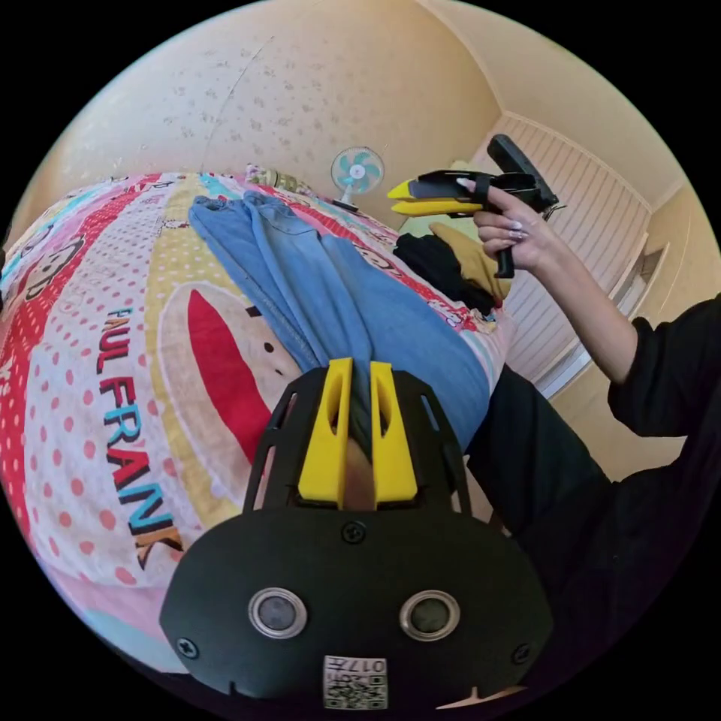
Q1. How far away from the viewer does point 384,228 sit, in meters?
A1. 1.259 meters

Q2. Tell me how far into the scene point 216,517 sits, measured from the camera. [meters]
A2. 0.070 meters

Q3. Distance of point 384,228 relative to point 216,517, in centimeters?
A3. 158.0 centimeters

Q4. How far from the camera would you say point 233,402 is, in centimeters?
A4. 11.4 centimeters

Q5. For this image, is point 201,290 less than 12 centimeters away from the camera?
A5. no

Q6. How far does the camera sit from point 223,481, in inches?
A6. 3.3 inches

